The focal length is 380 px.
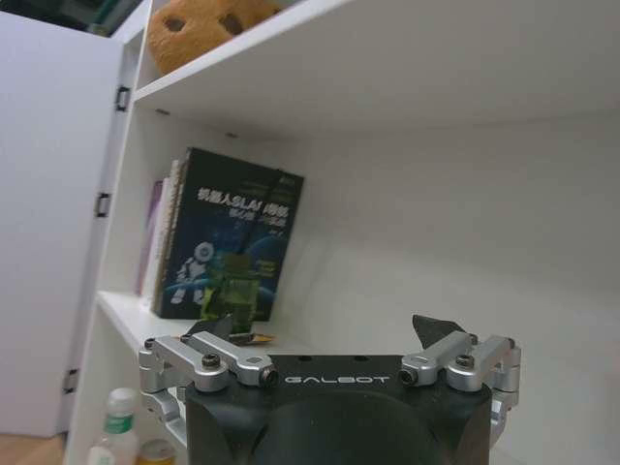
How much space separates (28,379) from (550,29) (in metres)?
1.741

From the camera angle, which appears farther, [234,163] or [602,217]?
[234,163]

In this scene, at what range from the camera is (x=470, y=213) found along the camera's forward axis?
42.5 cm

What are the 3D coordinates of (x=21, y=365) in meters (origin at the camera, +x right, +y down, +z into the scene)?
(-1.042, 0.475, 1.380)

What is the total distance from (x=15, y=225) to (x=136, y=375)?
1.227 metres

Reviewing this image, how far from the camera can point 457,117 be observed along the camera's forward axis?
1.352 feet

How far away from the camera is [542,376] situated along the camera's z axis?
35.1 centimetres

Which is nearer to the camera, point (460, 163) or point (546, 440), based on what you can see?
point (546, 440)

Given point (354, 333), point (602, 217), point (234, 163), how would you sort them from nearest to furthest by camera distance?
point (602, 217), point (354, 333), point (234, 163)

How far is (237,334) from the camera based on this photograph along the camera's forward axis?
0.527 meters

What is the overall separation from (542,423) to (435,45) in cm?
34.4

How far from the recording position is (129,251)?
673 mm

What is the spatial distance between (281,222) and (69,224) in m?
1.436

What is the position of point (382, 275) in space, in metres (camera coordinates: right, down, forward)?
(0.102, 0.052, 0.504)

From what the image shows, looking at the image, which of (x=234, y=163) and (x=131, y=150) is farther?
(x=131, y=150)

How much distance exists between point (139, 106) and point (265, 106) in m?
0.276

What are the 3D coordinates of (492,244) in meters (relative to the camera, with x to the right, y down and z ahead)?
(0.200, 0.009, 0.403)

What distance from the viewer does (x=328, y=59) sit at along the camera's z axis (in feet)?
1.094

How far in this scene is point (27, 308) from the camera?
1482 millimetres

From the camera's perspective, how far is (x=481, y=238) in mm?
411

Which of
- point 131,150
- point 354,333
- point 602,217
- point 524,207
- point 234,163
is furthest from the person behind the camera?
point 131,150

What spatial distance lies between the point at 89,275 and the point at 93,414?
121.9 centimetres

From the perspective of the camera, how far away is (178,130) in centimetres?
69.8
